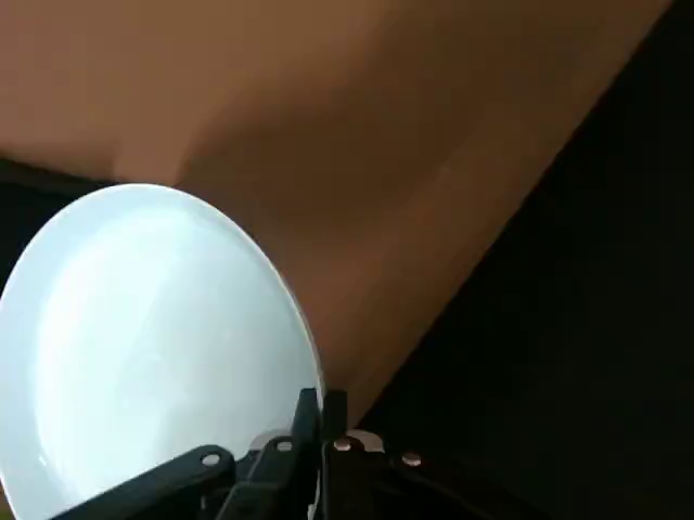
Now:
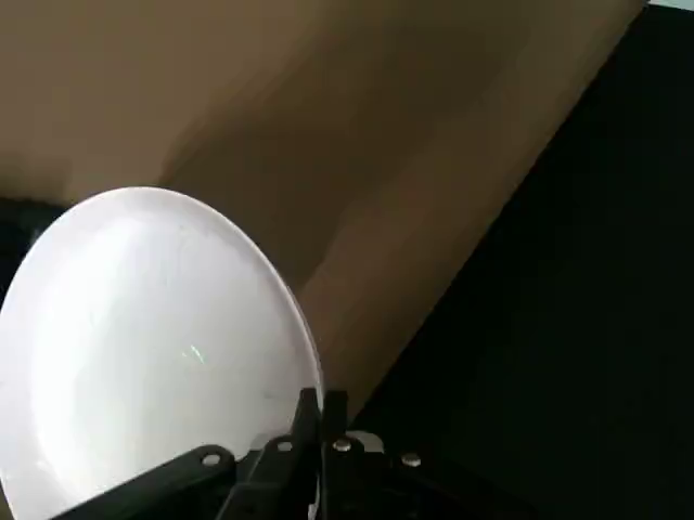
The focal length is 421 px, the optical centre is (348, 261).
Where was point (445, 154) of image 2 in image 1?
[460, 111]
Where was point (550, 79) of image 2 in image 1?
[598, 20]
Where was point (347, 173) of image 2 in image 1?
[336, 129]
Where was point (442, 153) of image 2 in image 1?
[458, 109]
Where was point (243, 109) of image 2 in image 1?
[194, 39]
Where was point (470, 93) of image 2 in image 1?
[491, 33]
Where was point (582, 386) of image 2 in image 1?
[624, 395]
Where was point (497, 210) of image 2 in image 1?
[529, 185]
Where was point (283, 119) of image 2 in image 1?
[248, 55]
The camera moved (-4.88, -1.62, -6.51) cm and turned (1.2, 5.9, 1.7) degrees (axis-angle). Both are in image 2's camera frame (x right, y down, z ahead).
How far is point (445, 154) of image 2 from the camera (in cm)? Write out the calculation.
In image 1: (460, 111)
Lens distortion: small
Without the rotation = (460, 111) rotated by (-1.2, -5.9, -1.7) degrees = (410, 121)
Disparity in x = 410 - 445 = -35 px
Pixels from centre = 410 - 348 = 62 px
Depth = (focal length * move right - pixels from centre * move ahead) / disparity = (421 * (-4.88) - 62 * (-6.51)) / (-35) = (-2054.48 - (-403.62)) / (-35) = -1650.86 / (-35) = 47.2 cm
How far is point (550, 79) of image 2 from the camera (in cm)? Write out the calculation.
In image 1: (598, 20)
Lens distortion: small
Without the rotation = (598, 20) rotated by (-1.2, -5.9, -1.7) degrees = (534, 37)
Disparity in y = 37 - 79 = -42 px
Pixels from centre = 37 - 261 = -224 px
Depth = (focal length * move down - pixels from centre * move ahead) / disparity = (421 * (-1.62) - (-224) * (-6.51)) / (-42) = (-682.02 - 1458.24) / (-42) = -2140.26 / (-42) = 51.0 cm
